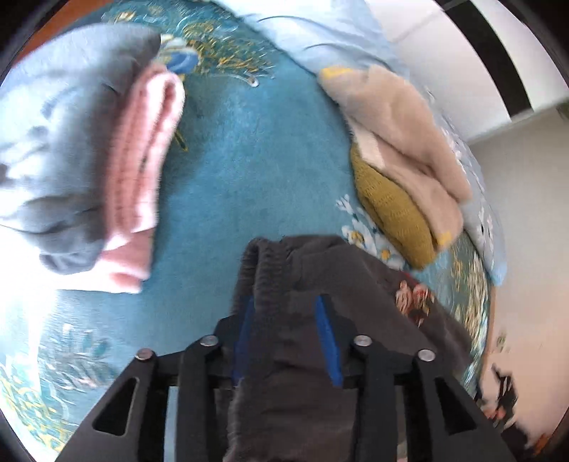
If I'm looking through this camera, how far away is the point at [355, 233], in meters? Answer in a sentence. Seen from the camera, the point at [355, 233] lies at a depth of 0.330 m.
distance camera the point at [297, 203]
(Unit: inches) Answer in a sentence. The point at [297, 203] sits 11.3 in from the camera.
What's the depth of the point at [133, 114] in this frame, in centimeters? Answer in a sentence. Measured from the camera, the point at [133, 114] is 11.1 cm away.
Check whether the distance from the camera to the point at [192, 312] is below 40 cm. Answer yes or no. yes
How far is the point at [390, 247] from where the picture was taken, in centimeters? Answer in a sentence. The depth of the point at [390, 247] is 36.1 cm.
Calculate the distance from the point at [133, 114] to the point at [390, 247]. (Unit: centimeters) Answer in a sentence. The straight-line distance between the point at [133, 114] and the point at [390, 247] is 40.4 cm.
